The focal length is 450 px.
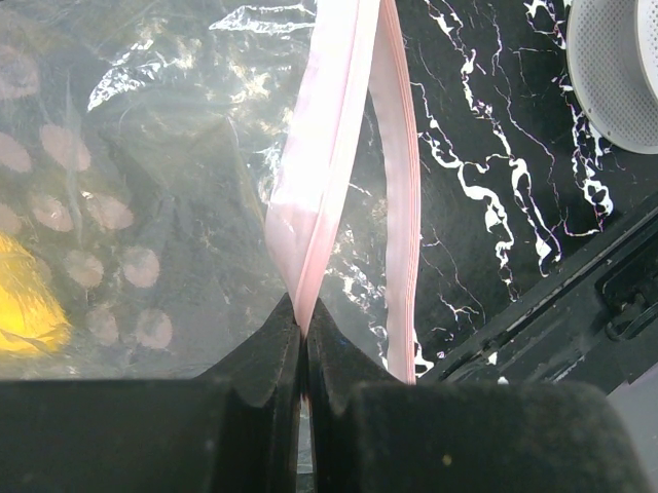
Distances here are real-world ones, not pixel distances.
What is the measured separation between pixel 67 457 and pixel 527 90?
1.431ft

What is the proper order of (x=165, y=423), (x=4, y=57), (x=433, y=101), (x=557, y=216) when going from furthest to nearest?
(x=557, y=216), (x=433, y=101), (x=4, y=57), (x=165, y=423)

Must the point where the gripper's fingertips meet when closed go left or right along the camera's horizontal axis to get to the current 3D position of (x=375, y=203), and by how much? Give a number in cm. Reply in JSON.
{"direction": "right", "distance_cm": 4.6}

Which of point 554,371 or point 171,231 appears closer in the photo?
point 171,231

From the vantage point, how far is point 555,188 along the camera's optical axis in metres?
0.410

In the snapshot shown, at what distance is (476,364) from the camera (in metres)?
0.405

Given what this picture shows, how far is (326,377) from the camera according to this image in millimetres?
80

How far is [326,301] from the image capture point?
0.356 metres

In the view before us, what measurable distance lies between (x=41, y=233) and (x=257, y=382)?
0.286m

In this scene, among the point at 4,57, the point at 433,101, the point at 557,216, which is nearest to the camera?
the point at 4,57

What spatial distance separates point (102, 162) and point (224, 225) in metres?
0.094

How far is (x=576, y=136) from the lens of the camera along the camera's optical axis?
0.411 m

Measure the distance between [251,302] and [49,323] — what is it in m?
0.140

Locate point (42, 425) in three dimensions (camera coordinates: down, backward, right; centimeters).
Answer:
(1.3, -3.1, -2.1)

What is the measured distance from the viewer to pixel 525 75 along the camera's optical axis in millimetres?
390

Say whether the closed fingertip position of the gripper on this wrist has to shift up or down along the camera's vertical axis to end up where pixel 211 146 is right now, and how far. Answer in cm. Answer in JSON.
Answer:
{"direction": "up", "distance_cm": 9.2}

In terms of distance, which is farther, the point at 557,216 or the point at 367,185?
the point at 557,216

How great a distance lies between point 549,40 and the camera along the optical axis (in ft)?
1.291

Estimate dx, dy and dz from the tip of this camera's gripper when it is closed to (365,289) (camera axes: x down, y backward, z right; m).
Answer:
(0.016, -0.216, 0.038)

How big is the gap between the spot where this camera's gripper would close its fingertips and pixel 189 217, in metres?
0.199

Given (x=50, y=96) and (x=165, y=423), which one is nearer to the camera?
(x=165, y=423)

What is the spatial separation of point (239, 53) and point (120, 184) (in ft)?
0.414

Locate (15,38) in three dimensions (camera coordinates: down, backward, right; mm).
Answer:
(-135, -278, -203)

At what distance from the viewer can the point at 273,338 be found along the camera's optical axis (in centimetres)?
10.1

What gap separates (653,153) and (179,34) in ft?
1.437

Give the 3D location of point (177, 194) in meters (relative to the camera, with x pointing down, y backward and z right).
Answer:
(-0.037, -0.316, -0.109)

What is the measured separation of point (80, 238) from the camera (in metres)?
0.300
